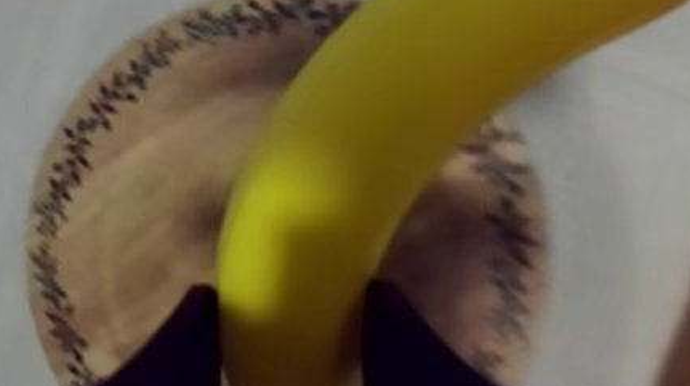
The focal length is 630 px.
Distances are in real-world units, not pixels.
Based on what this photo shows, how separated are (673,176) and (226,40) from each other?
0.27m

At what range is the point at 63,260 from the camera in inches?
14.07

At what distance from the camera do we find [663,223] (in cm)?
31.5

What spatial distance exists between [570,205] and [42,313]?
32.3cm

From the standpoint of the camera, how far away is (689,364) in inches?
12.21

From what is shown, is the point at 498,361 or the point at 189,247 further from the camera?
the point at 189,247

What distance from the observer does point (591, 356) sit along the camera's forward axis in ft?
1.05

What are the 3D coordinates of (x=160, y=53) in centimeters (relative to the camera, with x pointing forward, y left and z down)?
(34.7, 10.7, -8.1)

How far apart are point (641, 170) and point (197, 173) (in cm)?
25.1

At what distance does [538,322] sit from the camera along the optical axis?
1.026 ft

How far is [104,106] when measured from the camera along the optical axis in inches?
13.92

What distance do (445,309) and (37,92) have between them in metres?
0.29

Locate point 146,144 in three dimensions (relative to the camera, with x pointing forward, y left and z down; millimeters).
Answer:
(355, 117, -28)

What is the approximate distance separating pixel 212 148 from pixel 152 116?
42mm

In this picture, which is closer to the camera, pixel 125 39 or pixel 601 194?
pixel 601 194

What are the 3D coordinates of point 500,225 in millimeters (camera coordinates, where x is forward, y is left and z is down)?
(318, -81, 17)

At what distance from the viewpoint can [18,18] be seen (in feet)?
1.23

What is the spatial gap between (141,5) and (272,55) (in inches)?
3.79

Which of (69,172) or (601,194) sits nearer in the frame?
(601,194)

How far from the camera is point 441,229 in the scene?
326 mm

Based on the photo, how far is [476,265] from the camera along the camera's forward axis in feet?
1.05
